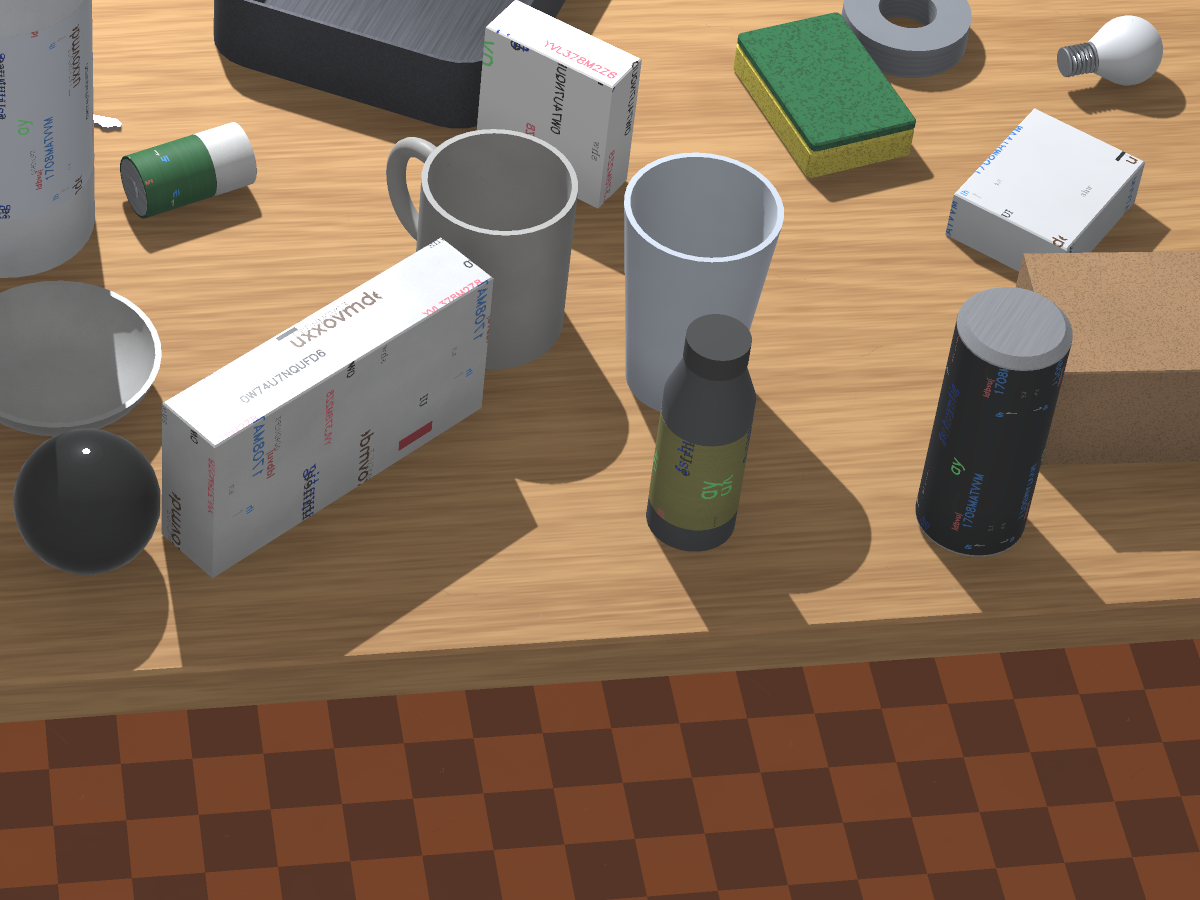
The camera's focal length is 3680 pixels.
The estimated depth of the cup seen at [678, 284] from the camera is 1.72 metres.
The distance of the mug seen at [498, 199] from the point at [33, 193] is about 0.23 metres.
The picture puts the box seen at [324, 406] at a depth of 1.68 metres.
